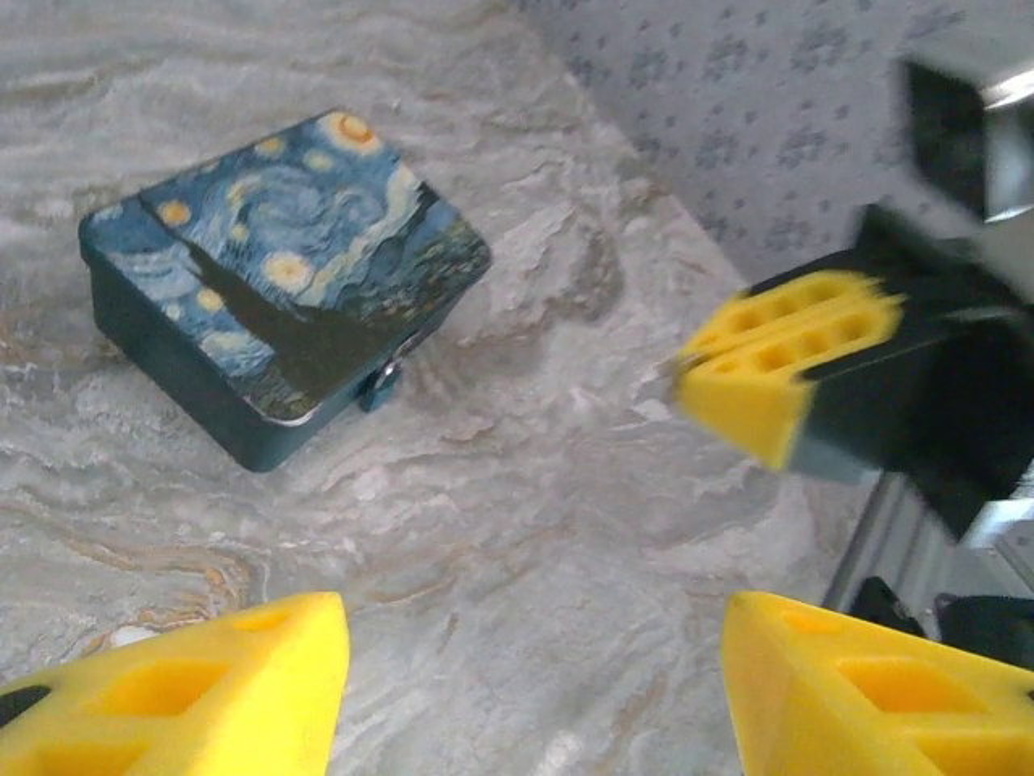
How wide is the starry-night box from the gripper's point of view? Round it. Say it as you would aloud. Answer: seven inches
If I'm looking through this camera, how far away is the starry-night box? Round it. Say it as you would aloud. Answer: twelve inches
